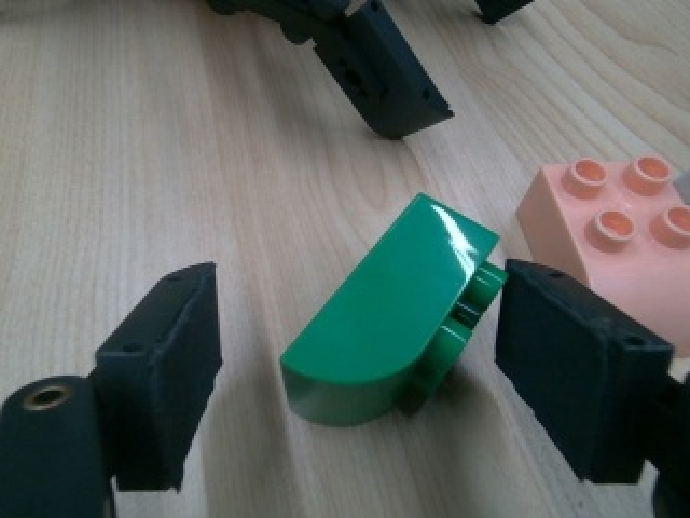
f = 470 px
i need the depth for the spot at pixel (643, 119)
About 165mm from the camera.

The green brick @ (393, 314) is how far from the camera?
I'd say 87mm.

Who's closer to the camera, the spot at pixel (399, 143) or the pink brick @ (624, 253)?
Pretty sure it's the pink brick @ (624, 253).

